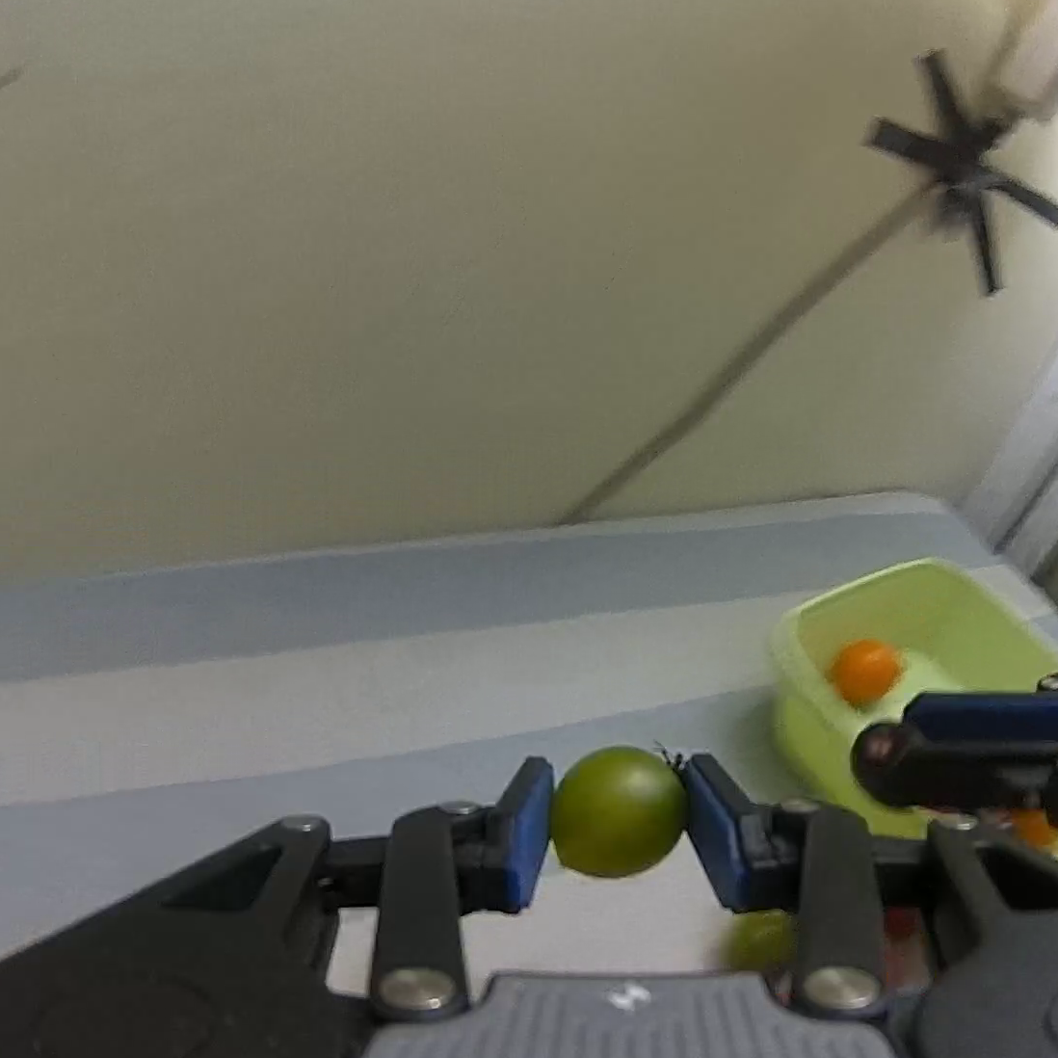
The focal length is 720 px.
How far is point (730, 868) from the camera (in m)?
0.11
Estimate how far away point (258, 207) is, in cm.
20.7
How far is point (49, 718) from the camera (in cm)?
20.8
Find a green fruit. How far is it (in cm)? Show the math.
Pixel: (619, 808)
Opposite edges: (618, 746), (618, 876)
Size in the image = 876 − 746 = 130 px
Real size ≈ 2.7 cm
Distance from the camera = focal length × real size ÷ size in the image = 720 × 2.7 ÷ 130 = 15.0 cm
